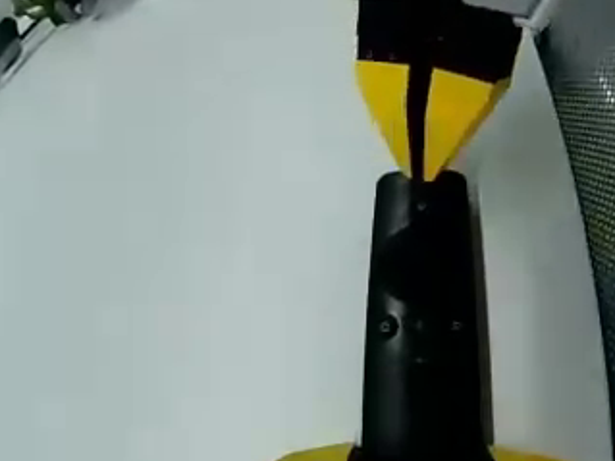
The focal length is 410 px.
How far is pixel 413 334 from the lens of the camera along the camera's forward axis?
12.1 centimetres

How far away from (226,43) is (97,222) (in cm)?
16.2

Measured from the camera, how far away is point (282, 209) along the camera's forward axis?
0.600 feet

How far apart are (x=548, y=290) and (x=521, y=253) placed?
0.061 ft

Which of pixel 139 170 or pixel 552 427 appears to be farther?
pixel 139 170

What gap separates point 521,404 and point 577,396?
0.021m

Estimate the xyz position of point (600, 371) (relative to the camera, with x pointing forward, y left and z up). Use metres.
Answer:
(0.109, -0.099, -0.050)

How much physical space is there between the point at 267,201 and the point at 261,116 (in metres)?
0.062

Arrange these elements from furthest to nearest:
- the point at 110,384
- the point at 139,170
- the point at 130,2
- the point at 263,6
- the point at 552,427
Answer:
1. the point at 130,2
2. the point at 263,6
3. the point at 139,170
4. the point at 110,384
5. the point at 552,427

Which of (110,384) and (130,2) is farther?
(130,2)

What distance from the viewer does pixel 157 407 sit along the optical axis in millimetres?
148

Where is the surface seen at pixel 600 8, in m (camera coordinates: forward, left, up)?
(0.149, -0.142, 0.122)

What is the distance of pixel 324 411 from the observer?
132 millimetres

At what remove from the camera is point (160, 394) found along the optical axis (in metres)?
0.151

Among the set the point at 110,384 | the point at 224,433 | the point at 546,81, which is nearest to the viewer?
the point at 224,433

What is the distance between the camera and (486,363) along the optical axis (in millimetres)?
124

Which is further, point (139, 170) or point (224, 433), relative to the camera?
point (139, 170)

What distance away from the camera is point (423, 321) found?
0.123 meters

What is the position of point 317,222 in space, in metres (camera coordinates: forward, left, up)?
(0.174, -0.004, 0.003)

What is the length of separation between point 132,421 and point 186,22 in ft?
1.082

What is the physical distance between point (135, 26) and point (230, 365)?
1.274 feet

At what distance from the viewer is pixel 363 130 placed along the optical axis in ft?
0.648

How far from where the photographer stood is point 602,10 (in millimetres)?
148
